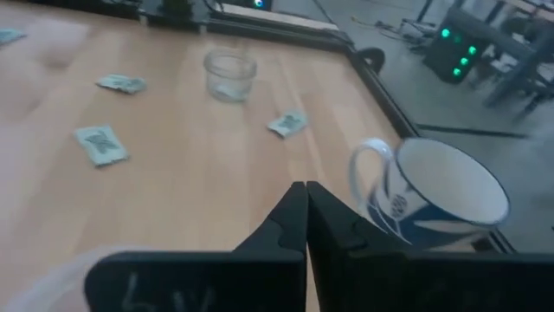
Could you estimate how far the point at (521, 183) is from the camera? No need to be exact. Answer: 80 inches.
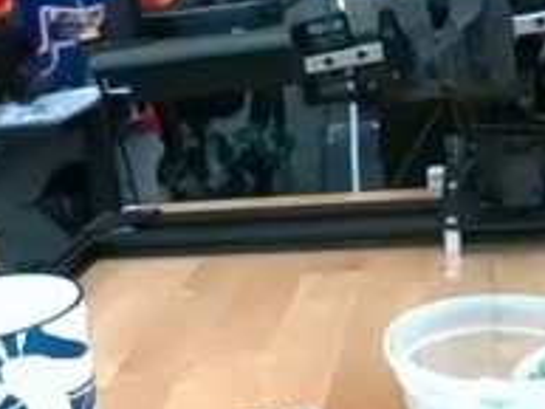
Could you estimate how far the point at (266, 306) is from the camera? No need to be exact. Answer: 26 inches.
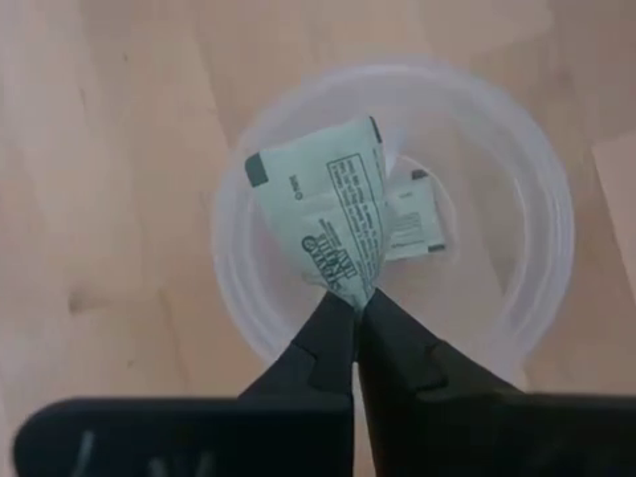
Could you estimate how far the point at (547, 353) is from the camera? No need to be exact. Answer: 7 inches.
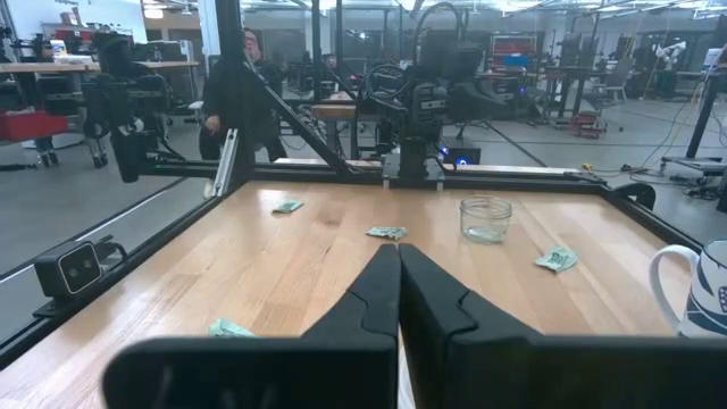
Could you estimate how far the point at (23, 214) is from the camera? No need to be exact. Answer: 101 inches.
